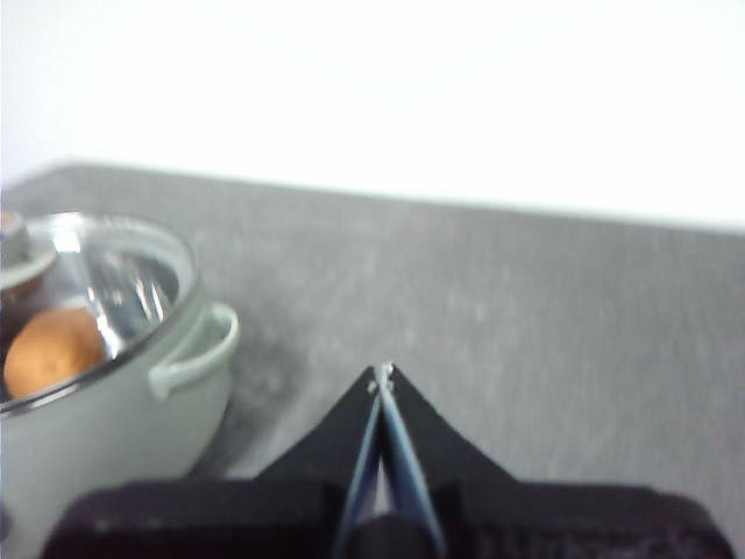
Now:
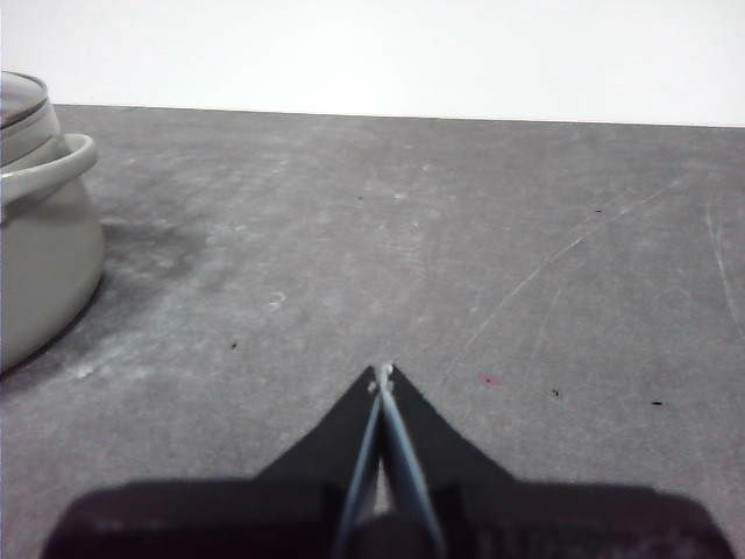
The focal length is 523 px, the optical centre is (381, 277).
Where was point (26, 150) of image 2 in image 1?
[184, 332]
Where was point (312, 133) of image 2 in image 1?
[399, 222]
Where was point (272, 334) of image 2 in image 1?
hidden
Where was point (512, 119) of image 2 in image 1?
[594, 212]
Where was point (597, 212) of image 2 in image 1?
[679, 350]
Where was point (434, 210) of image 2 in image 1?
[516, 333]
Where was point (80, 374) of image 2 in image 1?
hidden
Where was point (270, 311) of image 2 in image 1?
hidden
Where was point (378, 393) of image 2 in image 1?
on the gripper
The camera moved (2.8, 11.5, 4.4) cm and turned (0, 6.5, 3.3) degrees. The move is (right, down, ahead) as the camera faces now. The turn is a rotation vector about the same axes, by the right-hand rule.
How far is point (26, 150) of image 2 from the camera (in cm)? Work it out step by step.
In image 1: (184, 332)
Lens distortion: small
Corrected for the turn = (184, 332) rotated by (0, -6.5, -3.3) degrees = (117, 348)
Shift in y = 348 − 150 = 198 px
Pixels from centre = 348 − 277 = 71 px
Depth = (focal length × move down − pixels from centre × move ahead) / shift = (523 × 11.5 − 71 × 4.4) / 198 = (6014.5 − 312.4) / 198 = 5702.1 / 198 = 28.8 cm
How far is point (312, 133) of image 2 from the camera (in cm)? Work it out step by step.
In image 1: (399, 222)
Lens distortion: small
Corrected for the turn = (399, 222) rotated by (0, -6.5, -3.3) degrees = (336, 223)
Shift in y = 223 − 133 = 90 px
Pixels from centre = 223 − 277 = -54 px
Depth = (focal length × move down − pixels from centre × move ahead) / shift = (523 × 11.5 − (-54) × 4.4) / 90 = (6014.5 − (-237.6)) / 90 = 6252.1 / 90 = 69.5 cm
